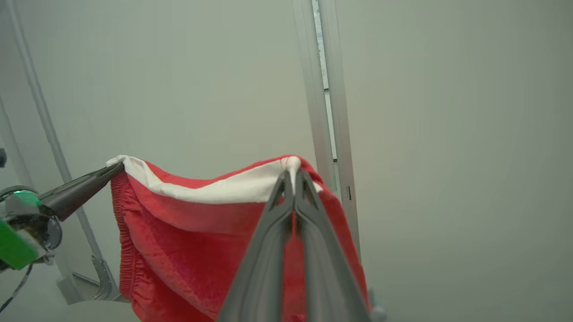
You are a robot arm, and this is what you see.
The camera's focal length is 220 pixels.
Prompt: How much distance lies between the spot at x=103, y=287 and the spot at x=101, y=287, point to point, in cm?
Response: Estimated: 0.9 cm.

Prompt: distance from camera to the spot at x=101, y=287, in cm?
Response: Maybe 75.8 cm.

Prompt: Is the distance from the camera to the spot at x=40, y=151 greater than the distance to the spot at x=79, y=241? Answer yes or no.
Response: no

